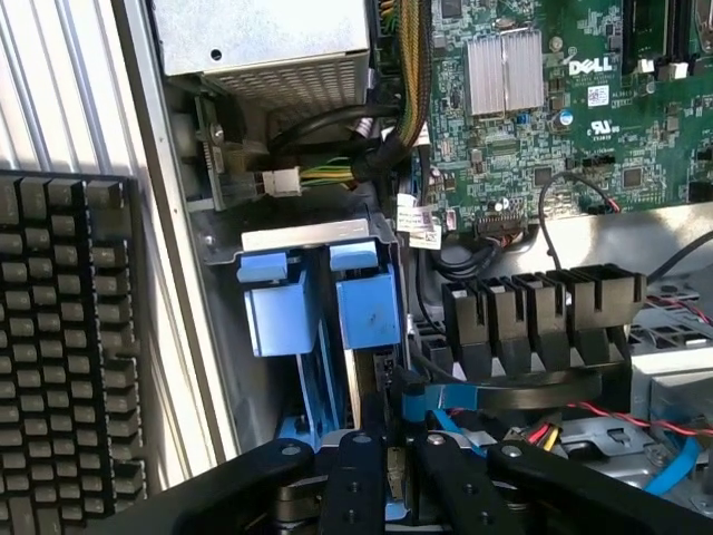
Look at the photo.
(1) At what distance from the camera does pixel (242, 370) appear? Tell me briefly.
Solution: 18.7 centimeters or so.
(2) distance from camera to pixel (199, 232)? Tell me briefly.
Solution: Estimated at 15.0 centimeters.
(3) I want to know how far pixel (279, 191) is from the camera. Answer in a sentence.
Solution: I'd say 20.6 centimeters.
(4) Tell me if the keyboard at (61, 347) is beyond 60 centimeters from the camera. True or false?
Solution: false
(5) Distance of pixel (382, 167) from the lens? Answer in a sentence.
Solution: It's about 21.8 centimeters away.
